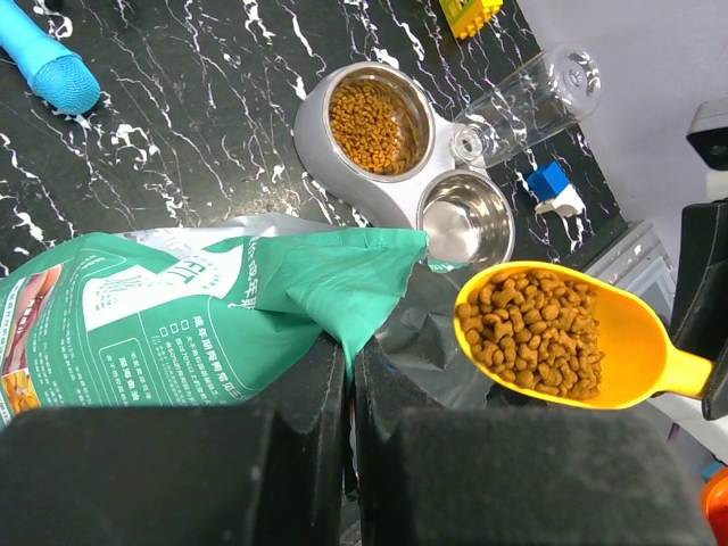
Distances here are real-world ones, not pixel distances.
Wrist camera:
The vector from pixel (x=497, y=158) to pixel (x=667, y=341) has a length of 32.0 cm.
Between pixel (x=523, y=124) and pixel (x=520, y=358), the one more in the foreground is pixel (x=520, y=358).
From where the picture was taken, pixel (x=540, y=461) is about 3.1 cm away.
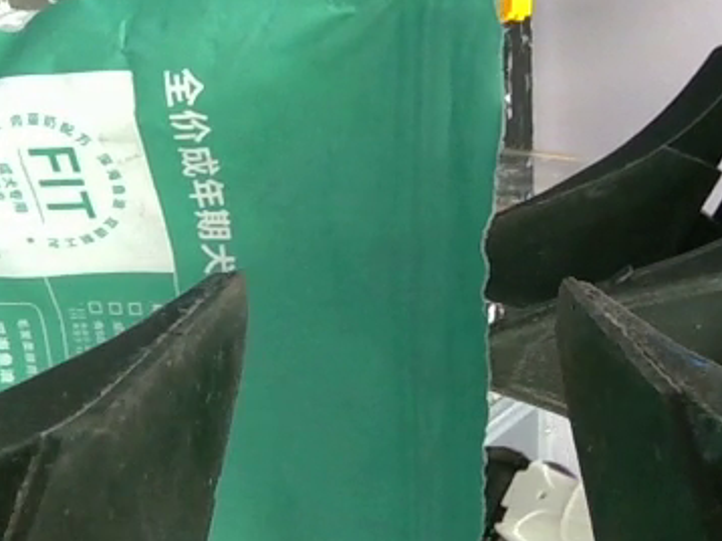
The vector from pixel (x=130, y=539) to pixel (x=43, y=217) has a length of 11.6 cm.
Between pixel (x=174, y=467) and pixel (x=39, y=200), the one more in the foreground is pixel (x=174, y=467).
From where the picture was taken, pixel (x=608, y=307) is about 12.1 cm away.
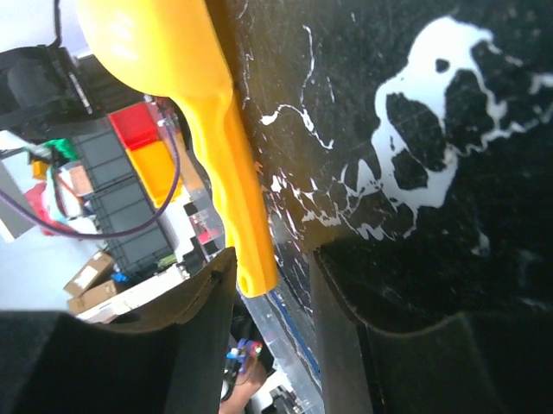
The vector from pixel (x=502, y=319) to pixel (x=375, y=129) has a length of 5.1 cm.
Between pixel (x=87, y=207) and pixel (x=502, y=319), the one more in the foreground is pixel (x=502, y=319).
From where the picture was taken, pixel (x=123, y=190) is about 234.5 cm away.
